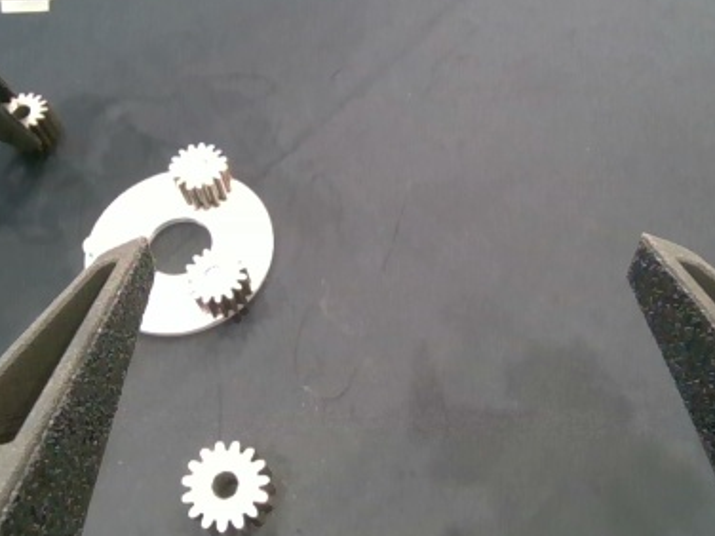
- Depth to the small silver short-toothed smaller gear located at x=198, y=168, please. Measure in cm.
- approximately 45.5cm
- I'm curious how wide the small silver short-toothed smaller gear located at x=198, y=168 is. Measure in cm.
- approximately 3.9cm
